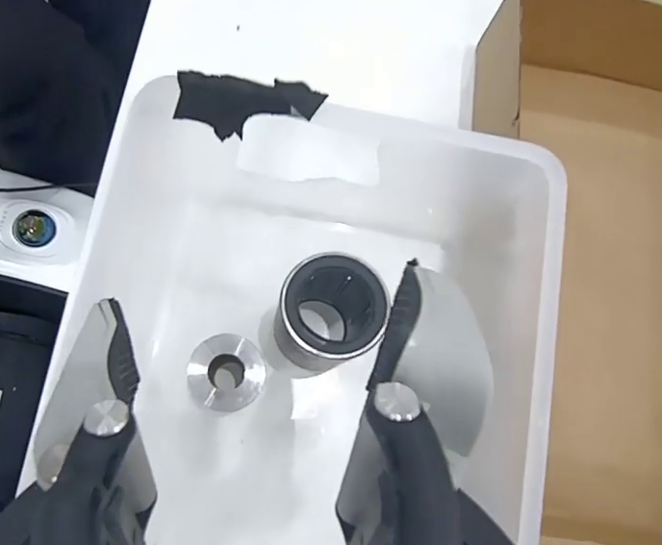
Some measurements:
The surface at column 47, row 352 sits 54.0 cm from the camera.
The 3D distance between the surface at column 374, row 192 and the white bin at column 519, row 215 comes to 7.5 cm.
The steel bushing at column 331, row 315 is at a depth of 24.5 cm.
Comparing the surface at column 341, row 307 with the surface at column 500, row 543, the nearer to the camera is the surface at column 500, row 543.
A straight line from the steel bushing at column 331, row 315 to the surface at column 500, row 543 would be 17.2 cm long.
